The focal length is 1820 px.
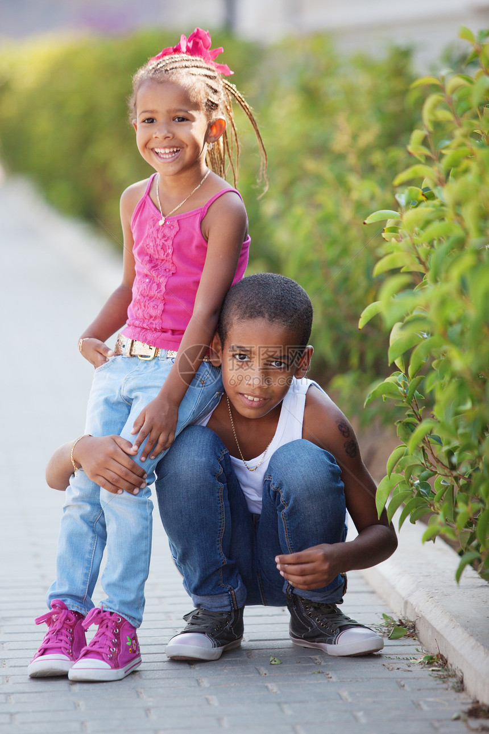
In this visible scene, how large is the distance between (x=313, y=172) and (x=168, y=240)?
25.2 feet

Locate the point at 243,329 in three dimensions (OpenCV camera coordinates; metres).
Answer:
(0.00, -0.11, 5.22)

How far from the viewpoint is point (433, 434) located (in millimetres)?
5277

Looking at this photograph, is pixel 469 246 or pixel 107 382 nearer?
pixel 469 246

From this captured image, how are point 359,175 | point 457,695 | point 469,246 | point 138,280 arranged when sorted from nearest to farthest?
point 469,246
point 457,695
point 138,280
point 359,175

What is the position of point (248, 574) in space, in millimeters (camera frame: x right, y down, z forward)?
(13, 633, 5547)

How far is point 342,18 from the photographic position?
67.3ft

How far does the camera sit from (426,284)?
16.4 feet

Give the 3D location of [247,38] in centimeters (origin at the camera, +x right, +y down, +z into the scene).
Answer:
(4, -462, 2567)

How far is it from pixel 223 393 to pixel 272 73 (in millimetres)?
16678

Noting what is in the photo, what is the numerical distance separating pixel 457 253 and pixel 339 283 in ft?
18.0

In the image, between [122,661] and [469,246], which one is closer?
[469,246]

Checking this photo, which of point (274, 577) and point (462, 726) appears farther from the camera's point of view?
point (274, 577)

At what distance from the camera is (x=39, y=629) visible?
230 inches

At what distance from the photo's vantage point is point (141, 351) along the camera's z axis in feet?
18.1

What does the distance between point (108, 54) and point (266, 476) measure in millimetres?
21257

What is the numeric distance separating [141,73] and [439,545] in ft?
7.62

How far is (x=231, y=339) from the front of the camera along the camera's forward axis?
5281mm

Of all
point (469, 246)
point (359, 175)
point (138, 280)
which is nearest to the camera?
point (469, 246)

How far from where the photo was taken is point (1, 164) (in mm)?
42312

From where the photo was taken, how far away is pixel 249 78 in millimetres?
23391

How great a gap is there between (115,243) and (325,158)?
11520 millimetres

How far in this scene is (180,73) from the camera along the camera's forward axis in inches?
215
